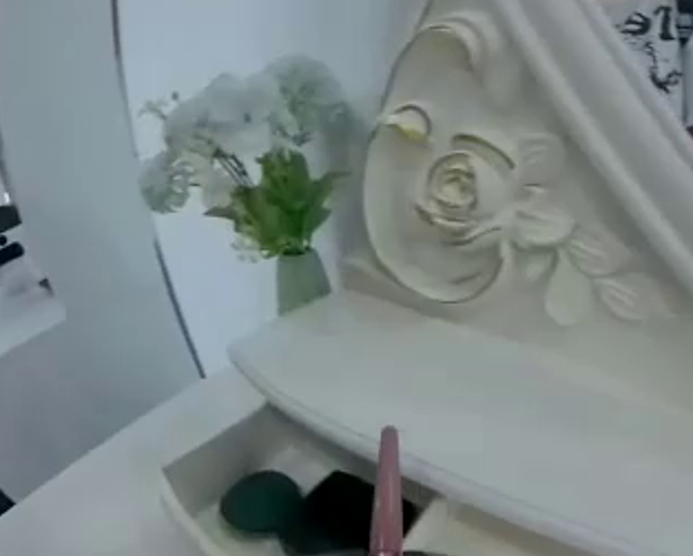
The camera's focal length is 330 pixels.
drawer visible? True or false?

true

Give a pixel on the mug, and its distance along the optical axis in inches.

not in the image

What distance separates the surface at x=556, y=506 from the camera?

3.9 in

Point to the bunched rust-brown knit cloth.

can't see any bunched rust-brown knit cloth

